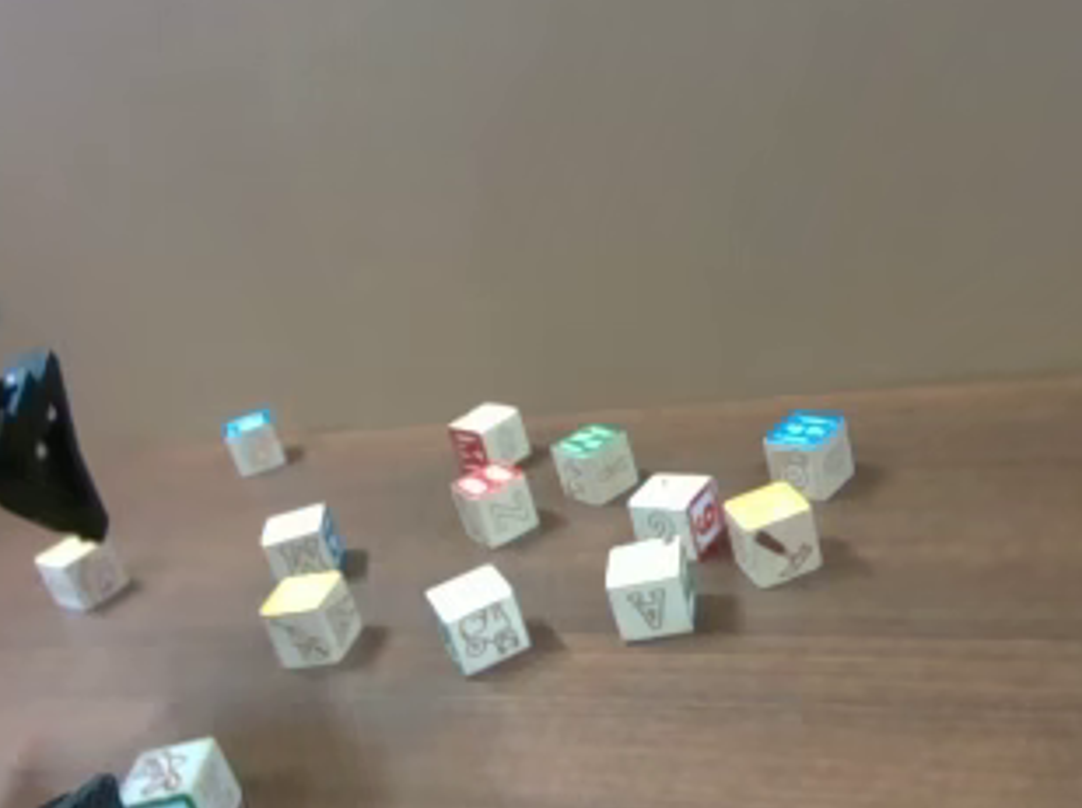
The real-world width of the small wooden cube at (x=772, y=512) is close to 3.6 centimeters.
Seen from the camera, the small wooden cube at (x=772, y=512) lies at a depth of 47.0 centimeters.
